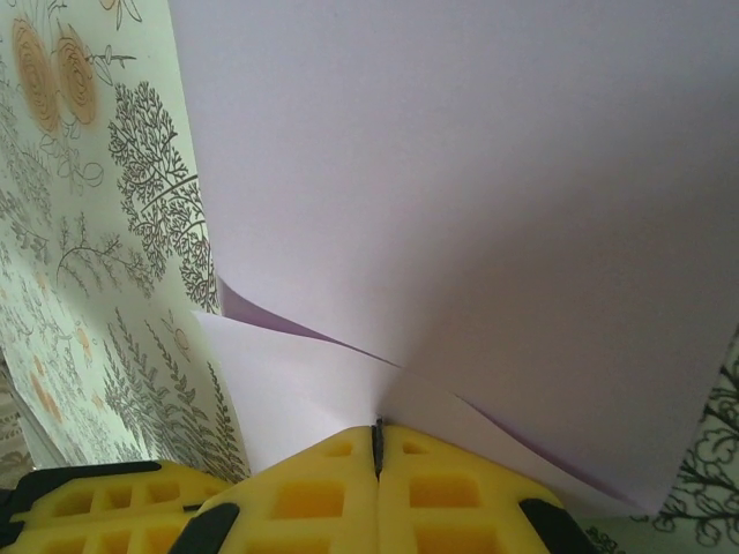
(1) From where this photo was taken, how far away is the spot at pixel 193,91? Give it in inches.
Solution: 4.1
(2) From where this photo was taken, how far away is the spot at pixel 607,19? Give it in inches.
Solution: 1.9
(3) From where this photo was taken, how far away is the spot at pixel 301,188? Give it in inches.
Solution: 3.4
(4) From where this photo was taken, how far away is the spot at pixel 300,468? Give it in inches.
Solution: 2.9
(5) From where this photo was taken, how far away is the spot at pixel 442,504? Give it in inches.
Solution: 2.9
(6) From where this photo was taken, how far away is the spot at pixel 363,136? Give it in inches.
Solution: 2.9
